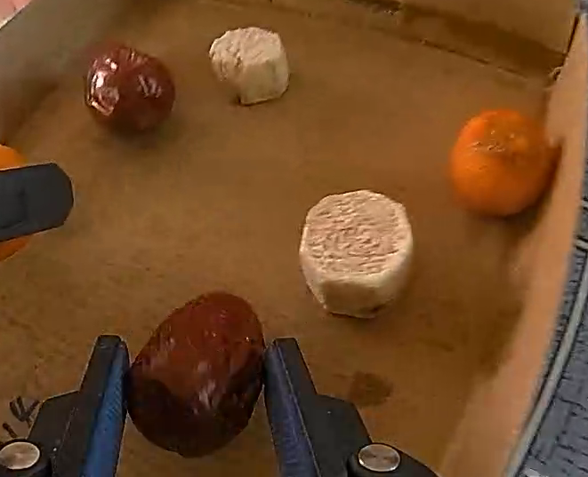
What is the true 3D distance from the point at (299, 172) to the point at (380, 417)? 8 cm
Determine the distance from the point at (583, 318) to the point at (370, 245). 7 cm
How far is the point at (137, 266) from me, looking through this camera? 16 cm
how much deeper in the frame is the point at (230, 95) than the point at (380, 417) 6 cm
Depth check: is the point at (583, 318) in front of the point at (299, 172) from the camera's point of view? yes
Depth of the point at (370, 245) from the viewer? 13 cm
